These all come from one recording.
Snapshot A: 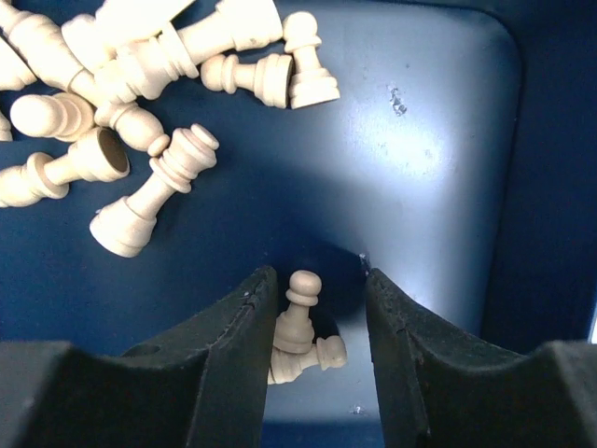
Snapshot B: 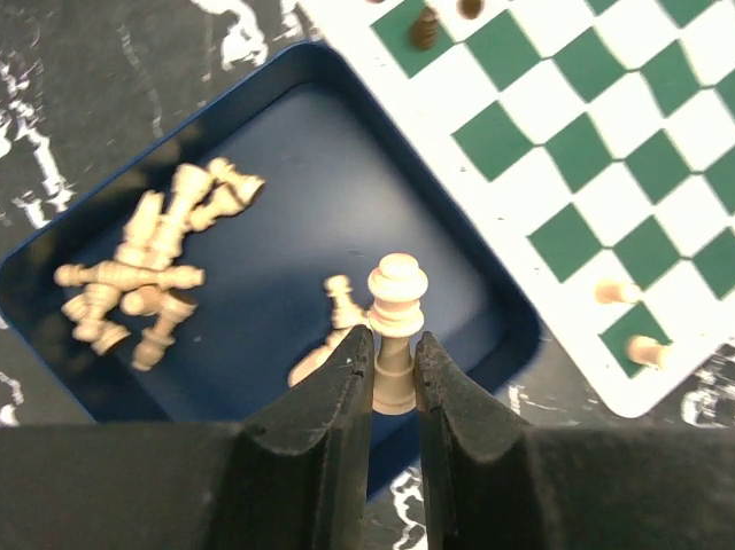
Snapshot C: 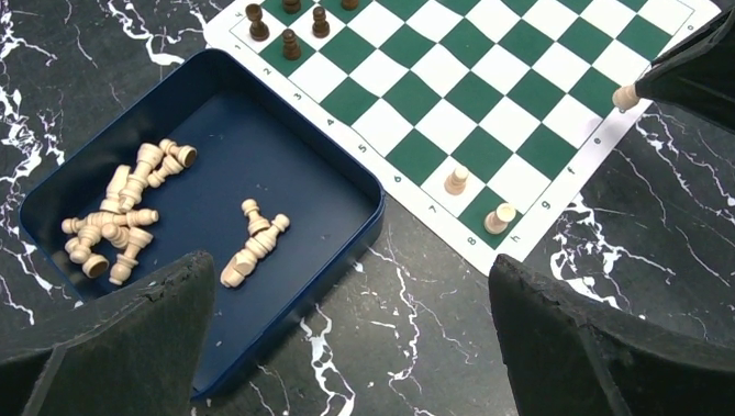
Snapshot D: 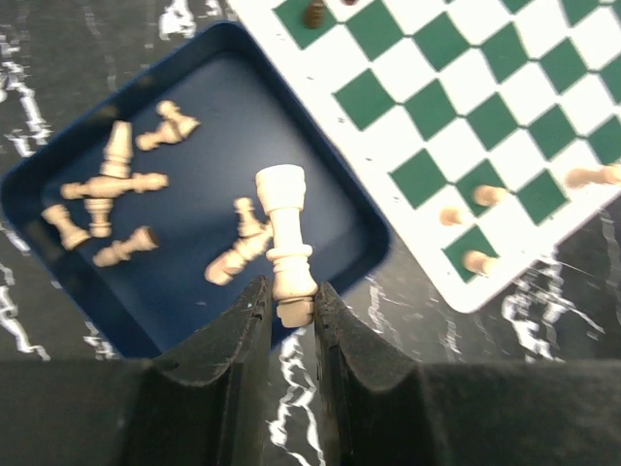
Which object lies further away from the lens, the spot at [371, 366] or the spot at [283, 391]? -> the spot at [283, 391]
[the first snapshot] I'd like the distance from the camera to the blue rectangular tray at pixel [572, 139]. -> around 106 millimetres
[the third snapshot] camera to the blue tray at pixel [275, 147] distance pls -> around 379 millimetres
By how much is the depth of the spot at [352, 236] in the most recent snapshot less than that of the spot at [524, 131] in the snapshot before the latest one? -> 64 millimetres
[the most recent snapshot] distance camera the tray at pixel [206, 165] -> around 304 millimetres
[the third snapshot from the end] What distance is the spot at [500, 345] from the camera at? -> around 277 millimetres
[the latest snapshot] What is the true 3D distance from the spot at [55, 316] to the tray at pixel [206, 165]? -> around 156 millimetres
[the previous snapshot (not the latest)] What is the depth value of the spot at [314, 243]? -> around 354 millimetres
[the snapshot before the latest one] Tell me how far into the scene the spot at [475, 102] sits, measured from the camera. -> around 395 millimetres
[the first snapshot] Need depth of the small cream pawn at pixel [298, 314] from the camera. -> around 144 millimetres
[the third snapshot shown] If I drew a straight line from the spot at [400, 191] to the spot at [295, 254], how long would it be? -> around 94 millimetres
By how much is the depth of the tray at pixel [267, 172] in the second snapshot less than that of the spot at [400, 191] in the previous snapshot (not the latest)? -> 99 millimetres
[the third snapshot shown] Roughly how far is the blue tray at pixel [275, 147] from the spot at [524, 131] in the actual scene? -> around 202 millimetres
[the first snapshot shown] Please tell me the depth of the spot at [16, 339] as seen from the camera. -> around 155 millimetres
